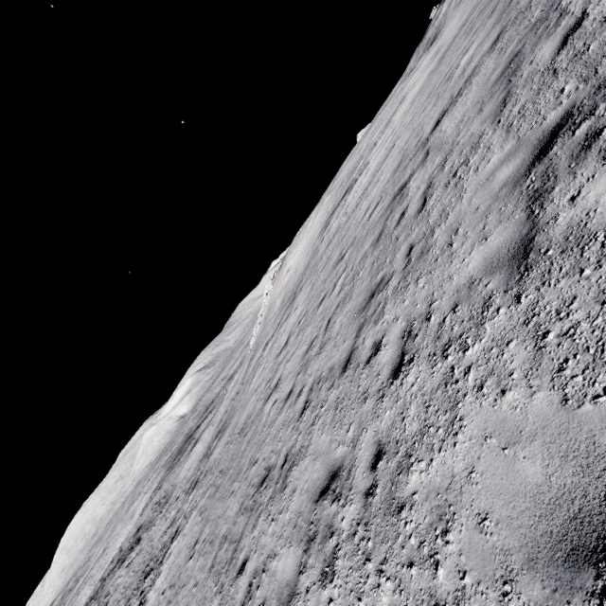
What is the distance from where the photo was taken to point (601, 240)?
2643 millimetres

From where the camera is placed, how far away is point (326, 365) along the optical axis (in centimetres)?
804

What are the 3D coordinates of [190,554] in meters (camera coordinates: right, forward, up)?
(-4.78, 12.90, -10.70)

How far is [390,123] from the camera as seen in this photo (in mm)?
21000

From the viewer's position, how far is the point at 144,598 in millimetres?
18484

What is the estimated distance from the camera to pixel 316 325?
11219 mm

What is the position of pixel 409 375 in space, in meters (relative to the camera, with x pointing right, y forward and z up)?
(1.53, 4.35, -1.04)

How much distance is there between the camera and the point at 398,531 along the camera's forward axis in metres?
3.23

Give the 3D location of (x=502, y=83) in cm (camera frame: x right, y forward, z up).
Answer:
(405, 616, 446)

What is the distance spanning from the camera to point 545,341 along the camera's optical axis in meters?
2.69

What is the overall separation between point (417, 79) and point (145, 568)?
4304 centimetres

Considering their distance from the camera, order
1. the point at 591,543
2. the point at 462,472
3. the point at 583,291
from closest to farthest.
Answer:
the point at 591,543, the point at 583,291, the point at 462,472

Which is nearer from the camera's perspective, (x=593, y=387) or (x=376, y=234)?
(x=593, y=387)

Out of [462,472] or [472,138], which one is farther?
[472,138]

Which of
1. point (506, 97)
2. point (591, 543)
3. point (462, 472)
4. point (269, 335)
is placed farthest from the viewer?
point (269, 335)

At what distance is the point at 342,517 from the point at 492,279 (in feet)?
12.4

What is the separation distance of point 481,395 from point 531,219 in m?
2.16

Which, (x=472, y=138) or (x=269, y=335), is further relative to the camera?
(x=269, y=335)

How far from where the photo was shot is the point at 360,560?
356 centimetres

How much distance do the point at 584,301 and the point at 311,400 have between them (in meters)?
6.31

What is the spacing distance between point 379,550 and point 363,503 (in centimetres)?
64

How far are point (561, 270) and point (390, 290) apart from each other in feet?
11.8

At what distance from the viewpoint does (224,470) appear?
14.8 metres
